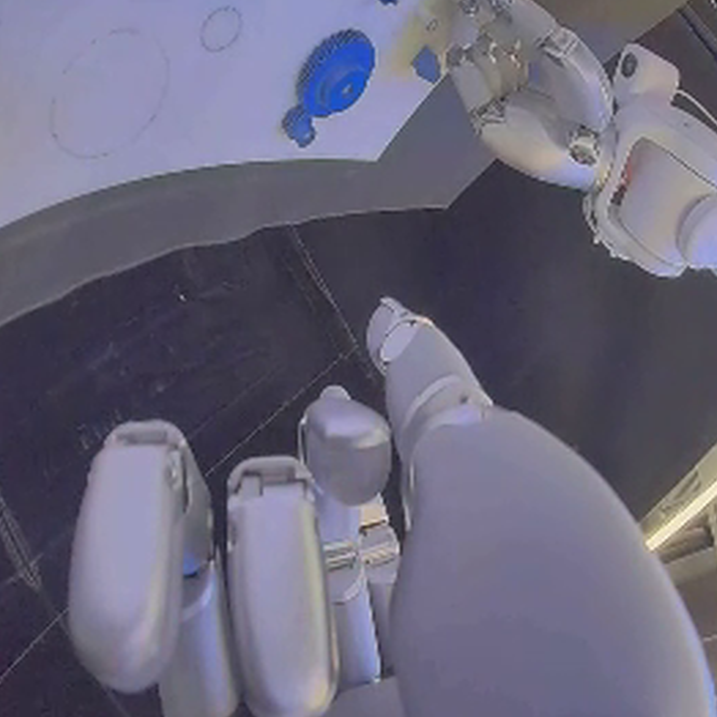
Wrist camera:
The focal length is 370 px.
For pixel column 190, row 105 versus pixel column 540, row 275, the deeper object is pixel column 540, row 275.
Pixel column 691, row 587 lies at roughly 185 cm from the camera.
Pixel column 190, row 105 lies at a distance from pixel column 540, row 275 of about 99 cm.
